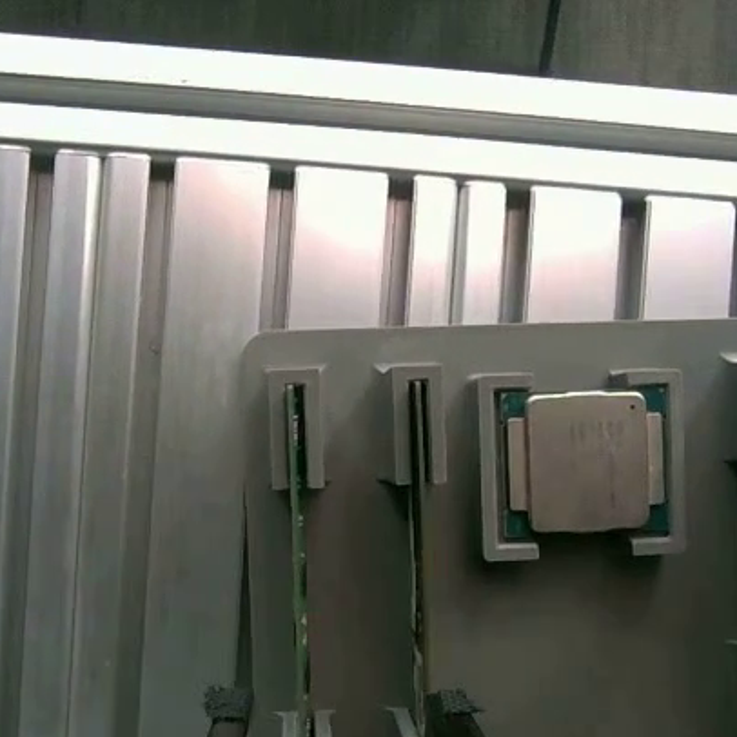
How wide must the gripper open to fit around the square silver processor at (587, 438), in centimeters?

around 3.9 cm

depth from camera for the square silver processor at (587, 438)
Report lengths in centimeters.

around 22.0 cm

